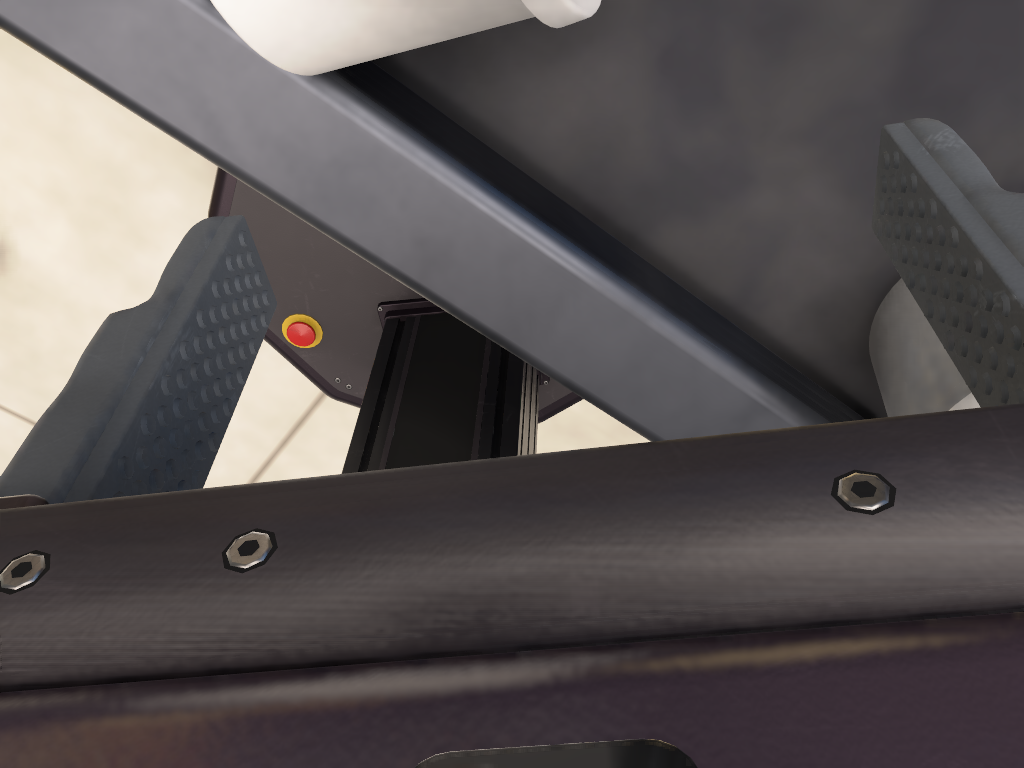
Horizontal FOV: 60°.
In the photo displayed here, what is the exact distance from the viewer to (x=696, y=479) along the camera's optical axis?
0.074m

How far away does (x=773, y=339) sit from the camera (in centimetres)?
34.9

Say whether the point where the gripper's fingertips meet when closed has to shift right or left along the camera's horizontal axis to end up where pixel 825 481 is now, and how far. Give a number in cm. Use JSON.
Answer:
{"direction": "right", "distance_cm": 1.7}

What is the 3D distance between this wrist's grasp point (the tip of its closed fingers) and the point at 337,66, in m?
0.108

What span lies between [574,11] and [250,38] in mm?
79

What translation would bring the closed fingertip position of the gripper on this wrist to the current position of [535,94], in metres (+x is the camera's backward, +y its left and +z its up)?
(-0.133, 0.000, 0.066)

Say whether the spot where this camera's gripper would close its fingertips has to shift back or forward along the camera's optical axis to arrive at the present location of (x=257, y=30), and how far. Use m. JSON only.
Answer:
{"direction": "forward", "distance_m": 0.055}

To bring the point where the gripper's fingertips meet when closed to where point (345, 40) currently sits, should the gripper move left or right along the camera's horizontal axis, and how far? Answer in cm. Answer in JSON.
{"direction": "left", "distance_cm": 4.9}

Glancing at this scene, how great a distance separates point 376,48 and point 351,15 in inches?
0.64

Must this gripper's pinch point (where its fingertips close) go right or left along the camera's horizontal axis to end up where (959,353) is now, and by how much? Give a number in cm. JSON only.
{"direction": "right", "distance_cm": 5.4}

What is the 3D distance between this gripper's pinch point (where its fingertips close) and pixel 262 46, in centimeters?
10.7

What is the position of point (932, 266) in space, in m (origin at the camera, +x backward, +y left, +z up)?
(-0.131, -0.062, 0.017)

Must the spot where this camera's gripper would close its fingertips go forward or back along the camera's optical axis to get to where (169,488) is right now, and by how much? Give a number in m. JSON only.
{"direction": "back", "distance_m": 0.037}

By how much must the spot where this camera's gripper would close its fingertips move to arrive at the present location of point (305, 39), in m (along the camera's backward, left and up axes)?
(-0.057, 0.059, 0.055)

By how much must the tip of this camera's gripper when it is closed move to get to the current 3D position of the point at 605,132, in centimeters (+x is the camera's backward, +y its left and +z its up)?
(-13.9, -2.3, 5.5)

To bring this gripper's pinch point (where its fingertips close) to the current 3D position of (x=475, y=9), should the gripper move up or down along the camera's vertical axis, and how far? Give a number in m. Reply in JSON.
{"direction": "up", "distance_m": 0.058}

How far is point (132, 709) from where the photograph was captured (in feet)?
0.211

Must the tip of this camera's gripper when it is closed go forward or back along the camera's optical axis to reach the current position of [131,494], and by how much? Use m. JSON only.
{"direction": "back", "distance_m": 0.047}

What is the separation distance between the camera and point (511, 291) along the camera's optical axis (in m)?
0.300
